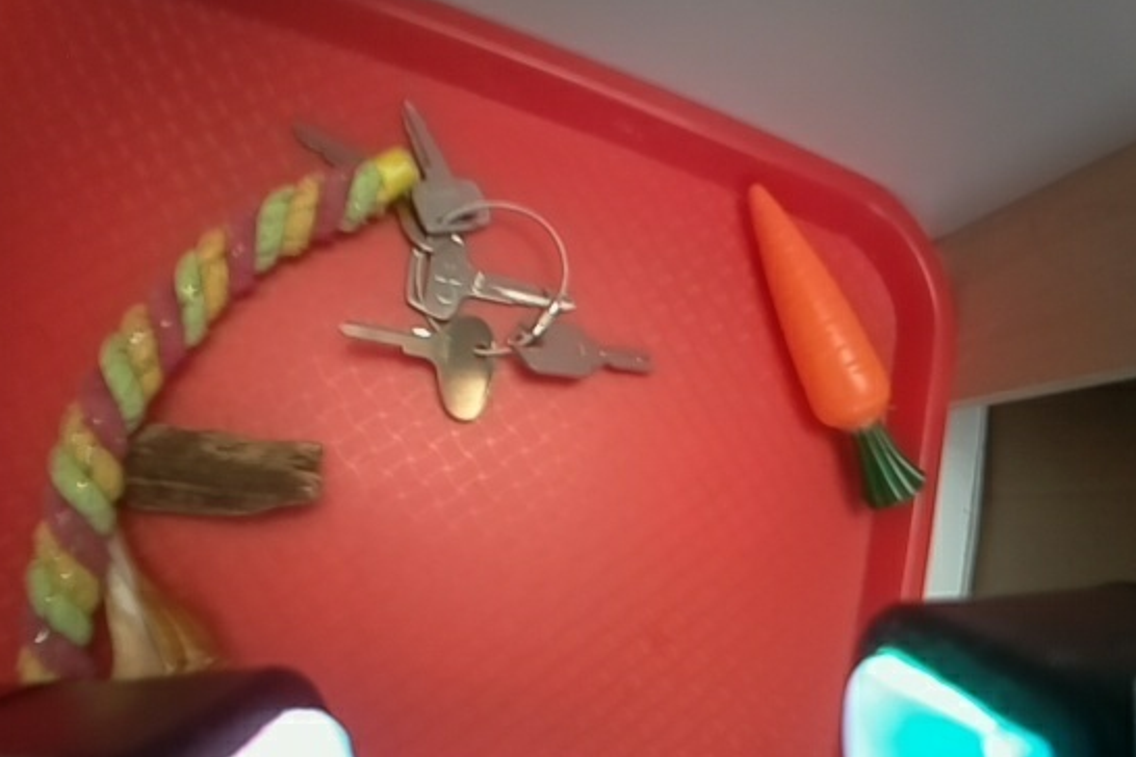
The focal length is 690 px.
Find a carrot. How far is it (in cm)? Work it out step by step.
Pixel: (843, 375)
Edge pixels: (761, 185), (897, 502)
Span in pixels = √((897 - 761)² + (502 - 185)²) = 345 px
True span ≈ 12.8 cm
Distance from the camera = focal length · true span / span in pixels = 690 · 12.8 / 345 = 25.6 cm
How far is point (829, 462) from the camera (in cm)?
26.7
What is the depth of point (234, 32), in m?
0.206
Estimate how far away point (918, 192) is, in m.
0.264
